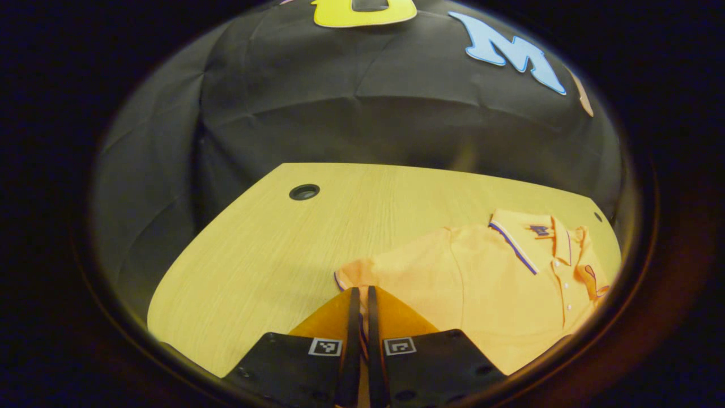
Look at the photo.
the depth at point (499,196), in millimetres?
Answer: About 284 mm.
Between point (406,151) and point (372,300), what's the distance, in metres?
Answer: About 0.414 m.
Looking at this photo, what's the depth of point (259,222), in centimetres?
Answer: About 25.1 cm.
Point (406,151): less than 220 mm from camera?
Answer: No.
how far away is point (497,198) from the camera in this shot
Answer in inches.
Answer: About 11.0 in.
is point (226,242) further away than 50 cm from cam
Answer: No.
